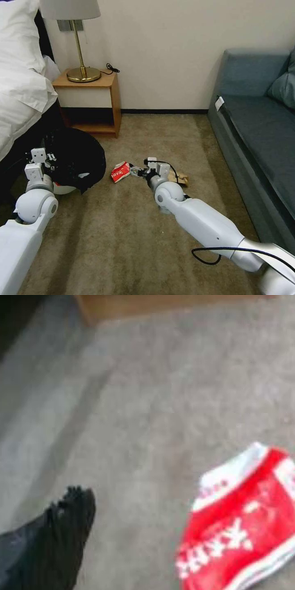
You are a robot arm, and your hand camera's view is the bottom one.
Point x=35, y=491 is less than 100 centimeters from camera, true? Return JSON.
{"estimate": true}

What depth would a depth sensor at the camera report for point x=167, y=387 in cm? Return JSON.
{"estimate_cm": 68.5}

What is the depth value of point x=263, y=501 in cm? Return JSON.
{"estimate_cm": 43.2}

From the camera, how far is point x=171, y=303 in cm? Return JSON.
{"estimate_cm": 81.5}

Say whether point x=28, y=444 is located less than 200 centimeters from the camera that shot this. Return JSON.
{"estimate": true}

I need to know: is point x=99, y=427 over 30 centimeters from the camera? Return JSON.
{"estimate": true}

